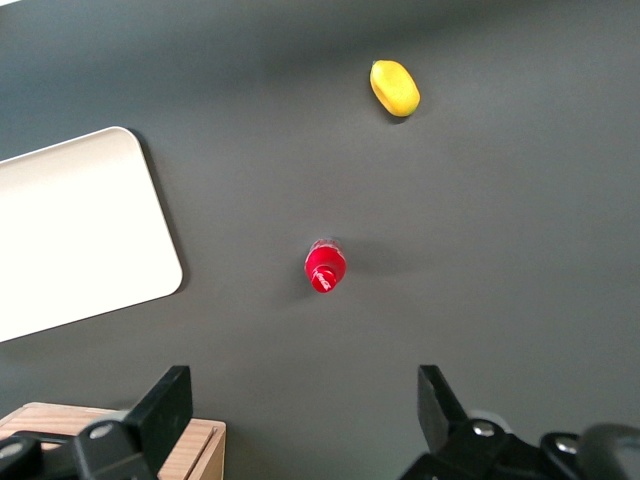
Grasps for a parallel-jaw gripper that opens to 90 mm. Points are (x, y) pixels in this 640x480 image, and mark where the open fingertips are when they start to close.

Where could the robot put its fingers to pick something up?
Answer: [[373, 105], [413, 74]]

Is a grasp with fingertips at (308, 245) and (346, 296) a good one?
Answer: Yes

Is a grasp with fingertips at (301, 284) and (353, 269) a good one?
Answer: Yes

